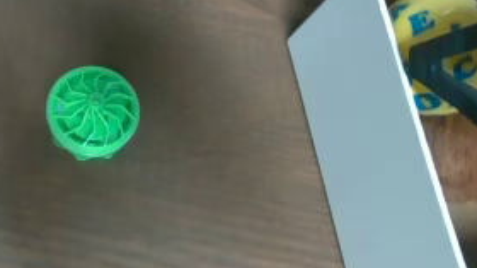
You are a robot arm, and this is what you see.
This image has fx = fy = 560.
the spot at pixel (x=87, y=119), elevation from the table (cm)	3.0
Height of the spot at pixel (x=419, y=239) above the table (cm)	8.2
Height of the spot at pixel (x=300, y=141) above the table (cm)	0.0
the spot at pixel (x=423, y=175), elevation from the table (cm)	10.0
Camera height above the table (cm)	31.8
